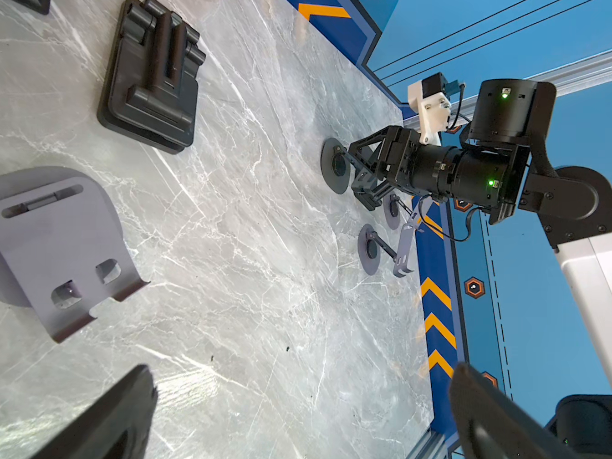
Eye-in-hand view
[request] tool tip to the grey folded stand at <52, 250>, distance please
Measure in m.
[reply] Something like 0.181 meters.
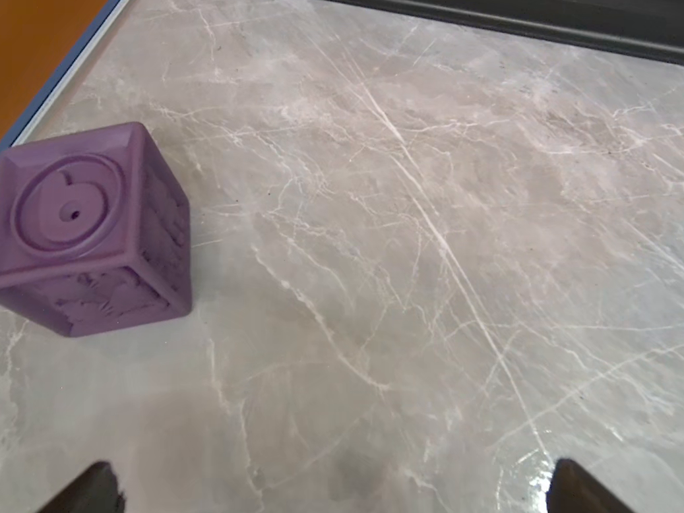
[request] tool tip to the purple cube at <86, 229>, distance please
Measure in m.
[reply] Something like 0.115 meters.
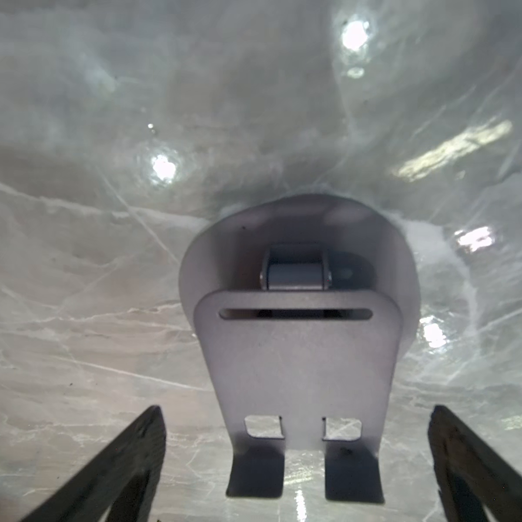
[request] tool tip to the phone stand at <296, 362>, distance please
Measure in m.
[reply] Something like 0.019 meters.
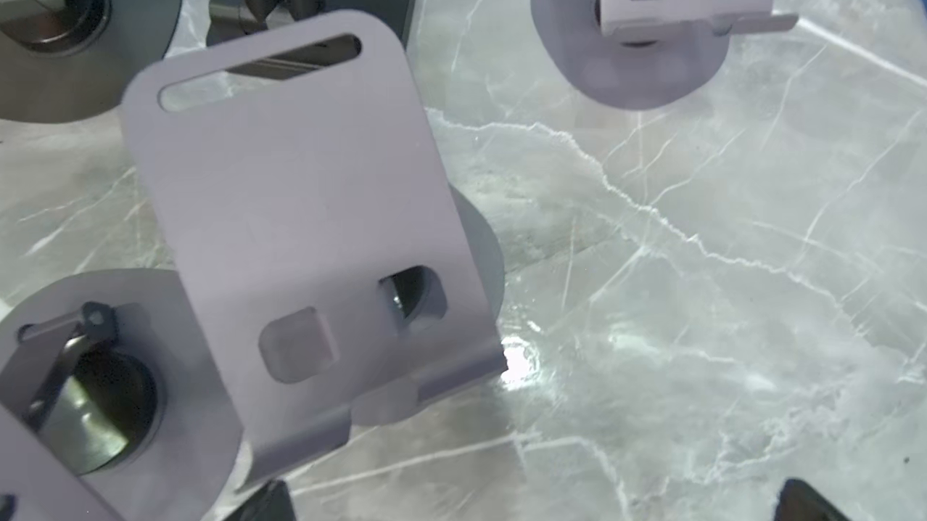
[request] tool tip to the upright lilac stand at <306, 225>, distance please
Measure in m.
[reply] Something like 0.073 meters.
